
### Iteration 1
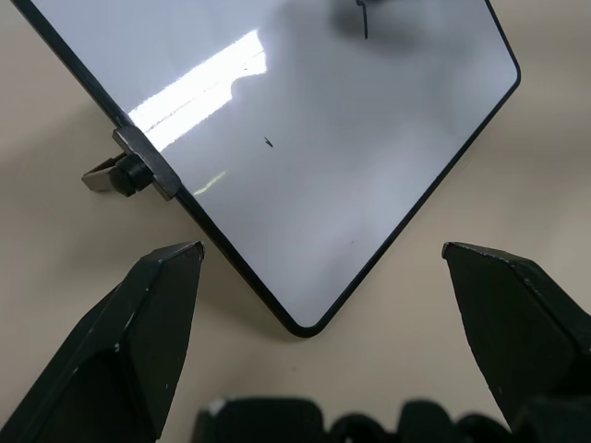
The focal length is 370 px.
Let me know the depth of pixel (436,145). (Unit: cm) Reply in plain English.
The camera is 22.0 cm from pixel (436,145).


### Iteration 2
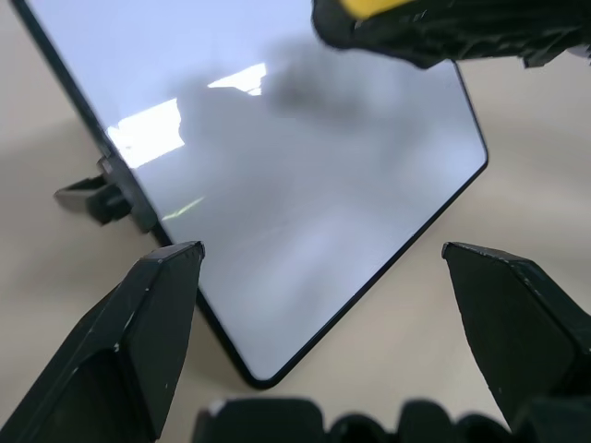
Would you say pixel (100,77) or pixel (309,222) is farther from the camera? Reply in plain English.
I'd go with pixel (309,222).

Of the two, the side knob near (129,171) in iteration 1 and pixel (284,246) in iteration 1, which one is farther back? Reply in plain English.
Pixel (284,246) in iteration 1 is farther.

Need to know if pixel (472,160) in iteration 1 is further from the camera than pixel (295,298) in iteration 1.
Yes

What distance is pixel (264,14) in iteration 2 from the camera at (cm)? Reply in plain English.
18.0 cm from the camera.

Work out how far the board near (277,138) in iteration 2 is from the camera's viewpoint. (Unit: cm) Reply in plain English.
It's about 18.1 cm away.

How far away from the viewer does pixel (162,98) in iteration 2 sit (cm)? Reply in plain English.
That's 15.0 cm.

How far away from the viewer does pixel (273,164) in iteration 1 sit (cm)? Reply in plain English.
Approximately 16.7 cm.

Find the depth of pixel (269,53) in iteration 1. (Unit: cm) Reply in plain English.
16.8 cm or so.

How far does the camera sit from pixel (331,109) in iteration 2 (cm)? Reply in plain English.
20.1 cm or so.

